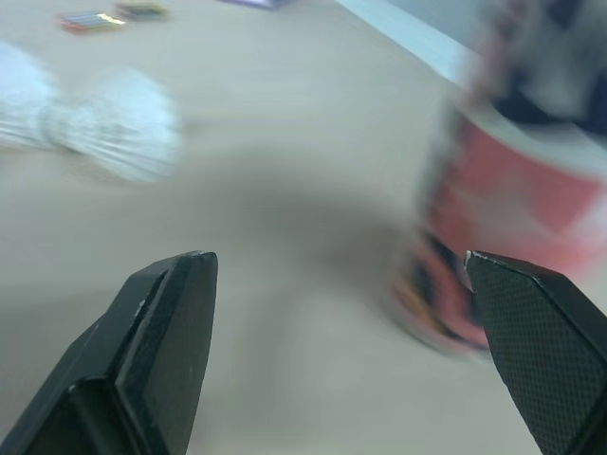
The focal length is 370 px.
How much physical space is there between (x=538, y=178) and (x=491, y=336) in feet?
0.141

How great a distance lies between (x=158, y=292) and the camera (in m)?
0.069

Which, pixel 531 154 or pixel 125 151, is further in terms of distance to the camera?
pixel 125 151

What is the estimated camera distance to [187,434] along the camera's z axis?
7.2 cm

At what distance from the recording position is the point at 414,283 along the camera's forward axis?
143 mm

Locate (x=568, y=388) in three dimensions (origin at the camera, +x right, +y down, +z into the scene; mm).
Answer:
(46, 28, 64)

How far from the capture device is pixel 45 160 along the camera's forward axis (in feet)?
0.678

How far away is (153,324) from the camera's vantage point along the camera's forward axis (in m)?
0.063

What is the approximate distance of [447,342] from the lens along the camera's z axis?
5.50 inches

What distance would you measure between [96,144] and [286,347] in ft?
0.527

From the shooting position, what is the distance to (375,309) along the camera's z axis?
6.02 inches

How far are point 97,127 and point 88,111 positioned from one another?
0.062ft

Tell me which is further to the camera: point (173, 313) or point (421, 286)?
point (421, 286)

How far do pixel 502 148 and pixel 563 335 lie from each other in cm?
5.3

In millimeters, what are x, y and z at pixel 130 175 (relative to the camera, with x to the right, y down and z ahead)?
(-96, -29, 203)

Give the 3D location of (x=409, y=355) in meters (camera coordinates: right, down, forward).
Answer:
(0.039, 0.048, 0.137)

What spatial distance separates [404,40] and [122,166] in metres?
0.387

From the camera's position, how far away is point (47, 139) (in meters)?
0.210

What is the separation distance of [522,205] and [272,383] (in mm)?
94

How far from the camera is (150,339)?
6.1 cm

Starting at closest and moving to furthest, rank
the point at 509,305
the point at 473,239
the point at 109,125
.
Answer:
the point at 509,305, the point at 473,239, the point at 109,125

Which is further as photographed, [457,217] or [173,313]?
[457,217]

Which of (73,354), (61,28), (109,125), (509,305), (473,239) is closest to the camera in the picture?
(73,354)
